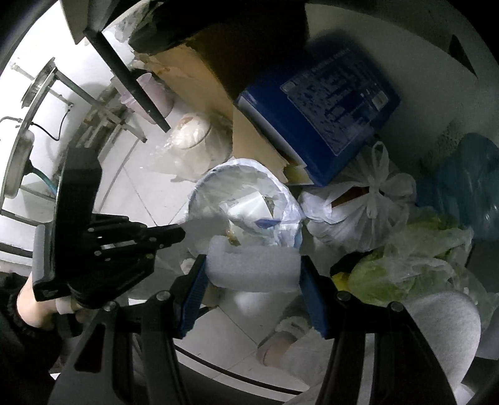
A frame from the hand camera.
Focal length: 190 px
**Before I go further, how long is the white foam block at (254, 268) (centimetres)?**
Maybe 5.5 centimetres.

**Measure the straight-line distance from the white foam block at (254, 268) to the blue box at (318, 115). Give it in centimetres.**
They're about 22.9 centimetres apart.

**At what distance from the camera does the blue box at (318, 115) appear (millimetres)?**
234 millimetres, roughly.

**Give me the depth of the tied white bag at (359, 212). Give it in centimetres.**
Its depth is about 30.6 centimetres.

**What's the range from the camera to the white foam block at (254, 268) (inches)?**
The white foam block at (254, 268) sits about 4.0 inches away.

